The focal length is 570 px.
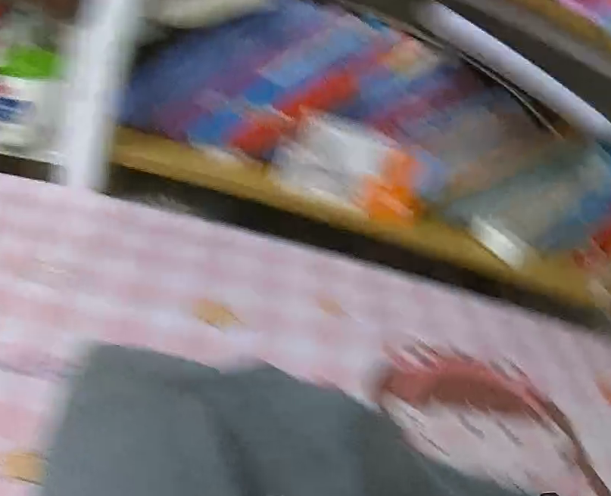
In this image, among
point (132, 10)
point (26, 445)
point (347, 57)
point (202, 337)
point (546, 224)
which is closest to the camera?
point (26, 445)

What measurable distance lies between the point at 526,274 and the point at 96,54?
1.732 feet

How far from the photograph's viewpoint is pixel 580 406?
18.89 inches

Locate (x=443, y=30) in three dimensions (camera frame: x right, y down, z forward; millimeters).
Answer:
(122, -216, 512)

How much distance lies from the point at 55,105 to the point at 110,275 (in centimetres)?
27.1

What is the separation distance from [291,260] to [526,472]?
29.4 cm

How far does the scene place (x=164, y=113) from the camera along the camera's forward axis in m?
0.61

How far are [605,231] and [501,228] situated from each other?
173mm

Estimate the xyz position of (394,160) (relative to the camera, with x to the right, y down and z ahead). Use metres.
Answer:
(0.089, -0.092, 0.583)

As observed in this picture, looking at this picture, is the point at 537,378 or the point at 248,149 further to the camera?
the point at 248,149

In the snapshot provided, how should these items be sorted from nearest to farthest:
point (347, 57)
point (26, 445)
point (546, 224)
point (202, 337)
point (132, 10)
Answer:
point (26, 445), point (202, 337), point (132, 10), point (347, 57), point (546, 224)

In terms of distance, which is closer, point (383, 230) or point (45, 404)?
point (45, 404)

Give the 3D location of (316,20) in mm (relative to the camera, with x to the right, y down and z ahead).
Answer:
(2, -247, 578)

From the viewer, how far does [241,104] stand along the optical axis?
2.004 feet

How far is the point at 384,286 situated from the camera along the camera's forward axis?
56.8 centimetres

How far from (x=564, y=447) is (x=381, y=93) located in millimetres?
412

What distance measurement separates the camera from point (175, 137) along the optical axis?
2.050 feet

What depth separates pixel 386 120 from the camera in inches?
24.44

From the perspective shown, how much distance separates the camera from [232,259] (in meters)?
0.52

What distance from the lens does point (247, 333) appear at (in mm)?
429

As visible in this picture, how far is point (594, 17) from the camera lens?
49.3cm

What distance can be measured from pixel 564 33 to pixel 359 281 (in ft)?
1.25

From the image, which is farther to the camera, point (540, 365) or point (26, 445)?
point (540, 365)
